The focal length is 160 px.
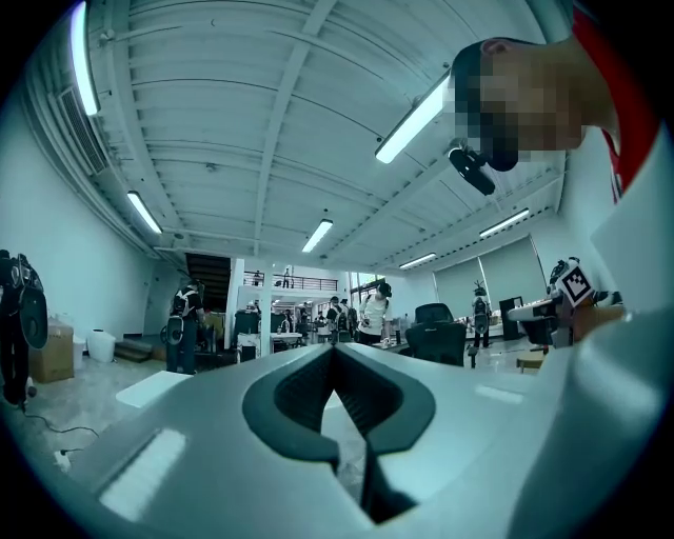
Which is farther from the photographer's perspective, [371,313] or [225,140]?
[371,313]

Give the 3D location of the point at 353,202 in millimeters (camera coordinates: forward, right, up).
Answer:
(2536, 317, 1085)

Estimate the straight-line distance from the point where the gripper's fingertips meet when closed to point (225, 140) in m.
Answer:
2.284

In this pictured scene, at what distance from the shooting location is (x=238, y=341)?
110.23 inches

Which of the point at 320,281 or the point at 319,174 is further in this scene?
the point at 320,281

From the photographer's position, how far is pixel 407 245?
4.178 metres

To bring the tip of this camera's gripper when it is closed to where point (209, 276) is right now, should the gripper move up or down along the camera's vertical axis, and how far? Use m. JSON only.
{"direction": "down", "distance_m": 0.210}

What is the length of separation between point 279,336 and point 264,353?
541 mm

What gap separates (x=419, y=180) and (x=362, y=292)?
350.4 centimetres

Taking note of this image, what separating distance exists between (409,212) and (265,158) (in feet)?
8.279

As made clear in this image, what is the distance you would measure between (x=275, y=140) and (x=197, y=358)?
416.9 centimetres

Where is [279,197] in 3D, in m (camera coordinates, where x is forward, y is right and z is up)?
(2.333, -0.867, 1.114)

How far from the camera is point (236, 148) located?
1.441 m

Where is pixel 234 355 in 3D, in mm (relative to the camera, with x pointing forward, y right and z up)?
(2997, -2267, -2000)

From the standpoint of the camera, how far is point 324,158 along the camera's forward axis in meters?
1.731

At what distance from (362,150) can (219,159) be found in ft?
5.853

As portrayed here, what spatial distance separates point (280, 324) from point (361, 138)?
4118mm

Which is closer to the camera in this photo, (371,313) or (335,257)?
(371,313)

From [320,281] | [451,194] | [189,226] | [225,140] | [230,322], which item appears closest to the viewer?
[225,140]

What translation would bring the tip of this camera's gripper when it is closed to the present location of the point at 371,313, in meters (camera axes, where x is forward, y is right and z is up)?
(2.321, 0.576, -0.673)

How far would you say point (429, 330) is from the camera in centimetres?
117.9

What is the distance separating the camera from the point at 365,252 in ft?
14.681

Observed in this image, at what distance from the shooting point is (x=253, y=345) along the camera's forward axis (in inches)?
114.11

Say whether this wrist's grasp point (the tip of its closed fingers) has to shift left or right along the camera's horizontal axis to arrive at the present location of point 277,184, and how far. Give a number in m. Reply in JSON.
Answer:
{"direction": "left", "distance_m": 0.830}

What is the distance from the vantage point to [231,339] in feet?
11.357

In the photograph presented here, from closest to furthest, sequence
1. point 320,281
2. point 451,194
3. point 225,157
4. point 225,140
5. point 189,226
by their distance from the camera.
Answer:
point 225,140, point 225,157, point 451,194, point 189,226, point 320,281

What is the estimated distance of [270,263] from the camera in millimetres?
4073
